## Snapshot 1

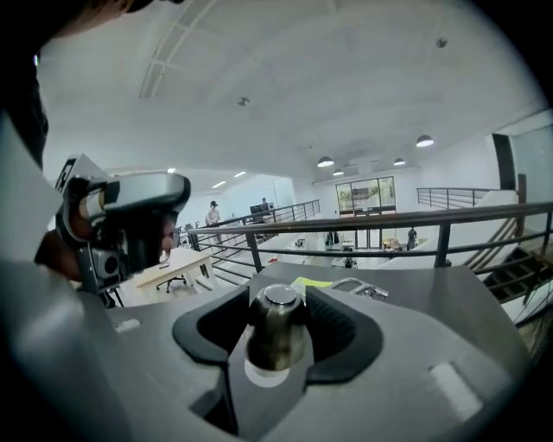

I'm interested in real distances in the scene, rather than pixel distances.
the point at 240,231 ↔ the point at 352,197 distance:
7.63 m.
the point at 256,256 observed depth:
1.22 m.
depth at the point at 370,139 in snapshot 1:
4.29 m.
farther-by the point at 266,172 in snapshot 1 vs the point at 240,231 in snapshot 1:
2.57 m.
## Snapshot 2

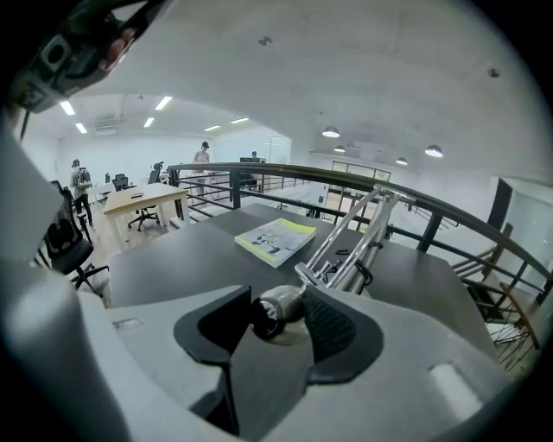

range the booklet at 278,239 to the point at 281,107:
4.41 m.
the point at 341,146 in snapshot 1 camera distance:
4.99 m.
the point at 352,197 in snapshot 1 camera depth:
6.98 m.
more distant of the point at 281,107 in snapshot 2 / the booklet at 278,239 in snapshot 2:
The point at 281,107 in snapshot 2.
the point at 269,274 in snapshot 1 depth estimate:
0.79 m.
